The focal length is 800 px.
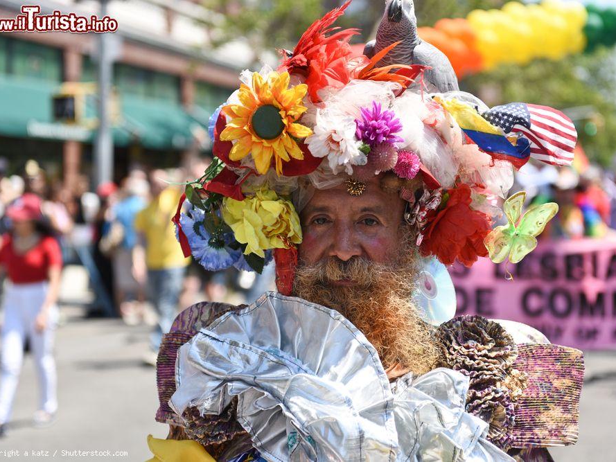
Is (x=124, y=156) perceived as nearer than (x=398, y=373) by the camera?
No

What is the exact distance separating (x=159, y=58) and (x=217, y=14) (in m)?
3.89

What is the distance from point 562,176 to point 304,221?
836 cm

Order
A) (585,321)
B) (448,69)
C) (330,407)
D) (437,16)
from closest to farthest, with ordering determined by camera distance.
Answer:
(330,407) → (448,69) → (585,321) → (437,16)

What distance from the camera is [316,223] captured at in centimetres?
210

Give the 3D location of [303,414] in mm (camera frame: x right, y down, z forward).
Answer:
(-9, 413, 1795)

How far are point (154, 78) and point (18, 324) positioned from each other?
59.8 feet

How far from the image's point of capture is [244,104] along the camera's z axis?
195 centimetres

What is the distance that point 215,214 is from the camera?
2216 mm

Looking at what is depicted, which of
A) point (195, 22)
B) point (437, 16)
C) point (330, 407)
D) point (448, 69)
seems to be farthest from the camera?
point (195, 22)

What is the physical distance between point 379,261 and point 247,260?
0.39m

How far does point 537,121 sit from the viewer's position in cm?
205

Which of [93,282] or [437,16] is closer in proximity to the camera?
[93,282]

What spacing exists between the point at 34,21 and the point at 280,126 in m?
3.56

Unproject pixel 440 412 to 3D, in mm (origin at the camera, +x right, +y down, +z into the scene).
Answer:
(309, 423, 1858)

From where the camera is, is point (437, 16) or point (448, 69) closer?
point (448, 69)

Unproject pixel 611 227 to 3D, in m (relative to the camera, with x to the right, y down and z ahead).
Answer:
(4.06, -0.05, 10.61)

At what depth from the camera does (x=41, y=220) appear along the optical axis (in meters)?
6.59

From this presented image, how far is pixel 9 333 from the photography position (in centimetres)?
628

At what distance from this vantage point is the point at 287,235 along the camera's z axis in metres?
2.09

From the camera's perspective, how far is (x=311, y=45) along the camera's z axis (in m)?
1.98

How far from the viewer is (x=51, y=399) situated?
20.6 feet

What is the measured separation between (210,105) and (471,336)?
2511 cm
